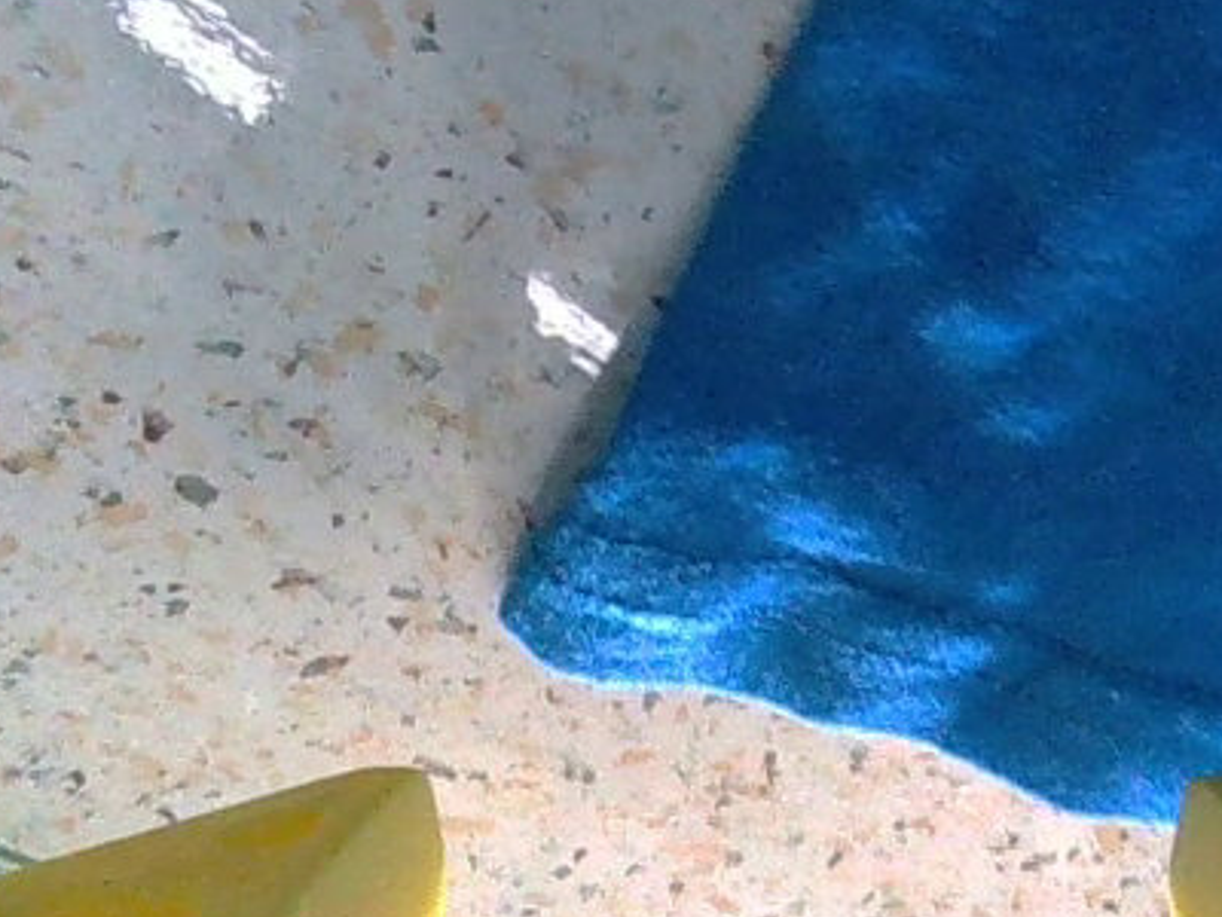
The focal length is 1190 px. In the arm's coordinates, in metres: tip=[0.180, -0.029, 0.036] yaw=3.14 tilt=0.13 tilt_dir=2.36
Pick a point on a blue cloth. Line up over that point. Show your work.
Blue cloth: at (1211, 337)
Going straight down, the gripper lands at: (779, 597)
Error right in the image ≈ 0.038 m
Error up in the image ≈ 0.027 m
Image right, in the arm's axes = (cos(yaw), sin(yaw)) = (cos(3.14), sin(3.14)) = (-1.000, 0.002)
Image up, in the arm's axes = (-sin(yaw), cos(yaw)) = (-0.002, -1.000)
Move = error right × image right + error up × image up = 0.038 × (-1.000, 0.002) + 0.027 × (-0.002, -1.000) = (-0.038, -0.027) m
Target = tip + move = (0.180, -0.029) + (-0.038, -0.027) = (0.142, -0.056) m
Length of the move = √((-0.038)² + (-0.027)²) = 0.047 m
Lined up already (within 0.02 m)? 0.047 ≥ 0.02, so no
